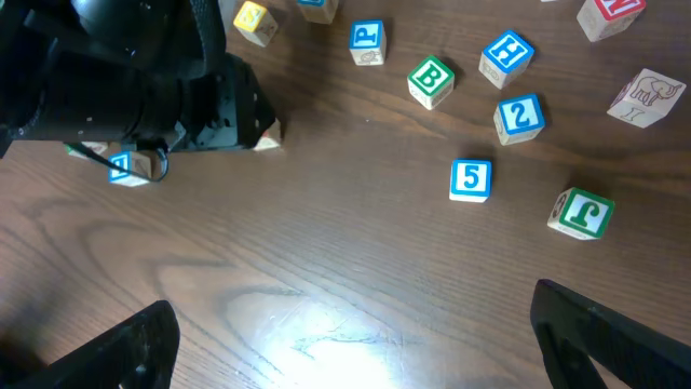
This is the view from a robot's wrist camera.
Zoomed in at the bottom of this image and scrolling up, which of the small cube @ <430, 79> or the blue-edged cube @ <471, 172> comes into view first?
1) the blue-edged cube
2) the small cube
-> 1)
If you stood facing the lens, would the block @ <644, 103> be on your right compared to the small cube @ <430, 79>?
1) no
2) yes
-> 1)
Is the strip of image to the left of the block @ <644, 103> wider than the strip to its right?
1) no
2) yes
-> 2)
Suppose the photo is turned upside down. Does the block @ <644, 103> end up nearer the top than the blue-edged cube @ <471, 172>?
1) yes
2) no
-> 2)
